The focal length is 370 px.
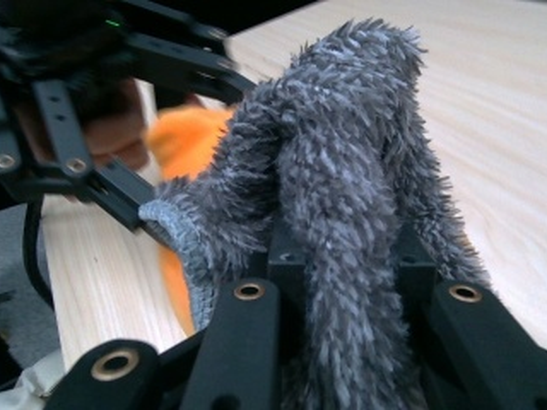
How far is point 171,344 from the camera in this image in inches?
8.34

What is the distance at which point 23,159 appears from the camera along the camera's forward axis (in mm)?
141

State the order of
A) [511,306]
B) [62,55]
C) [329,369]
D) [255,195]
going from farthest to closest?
[511,306] → [62,55] → [255,195] → [329,369]

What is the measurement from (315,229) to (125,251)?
231mm

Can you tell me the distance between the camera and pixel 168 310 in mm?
229

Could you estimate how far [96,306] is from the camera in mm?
244

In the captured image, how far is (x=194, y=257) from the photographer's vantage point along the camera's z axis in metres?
0.098

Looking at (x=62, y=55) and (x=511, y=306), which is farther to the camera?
(x=511, y=306)

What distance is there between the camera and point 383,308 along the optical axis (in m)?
0.070

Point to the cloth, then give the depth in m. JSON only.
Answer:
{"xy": [339, 154], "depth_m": 0.077}

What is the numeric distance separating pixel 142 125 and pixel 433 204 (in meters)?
0.172

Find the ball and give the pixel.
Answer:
[188, 140]

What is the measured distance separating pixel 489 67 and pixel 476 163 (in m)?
0.155

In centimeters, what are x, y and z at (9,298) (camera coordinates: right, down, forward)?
(-82.2, 29.1, 121.2)

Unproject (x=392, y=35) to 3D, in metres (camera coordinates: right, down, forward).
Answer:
(0.027, -0.039, 0.083)

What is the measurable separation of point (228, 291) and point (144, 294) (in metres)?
0.191

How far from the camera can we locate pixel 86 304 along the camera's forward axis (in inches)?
9.71

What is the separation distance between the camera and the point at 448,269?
9.6cm
